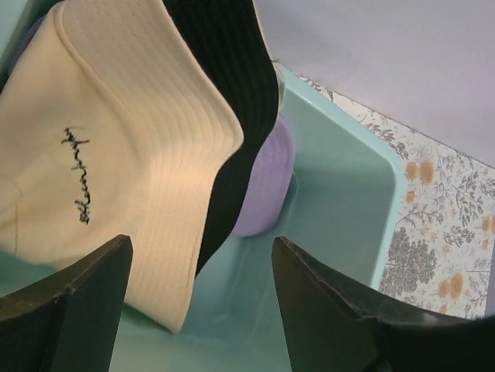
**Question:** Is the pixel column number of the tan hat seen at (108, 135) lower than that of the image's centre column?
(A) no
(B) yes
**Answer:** (B)

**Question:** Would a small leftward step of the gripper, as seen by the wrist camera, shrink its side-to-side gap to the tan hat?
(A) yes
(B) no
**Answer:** (A)

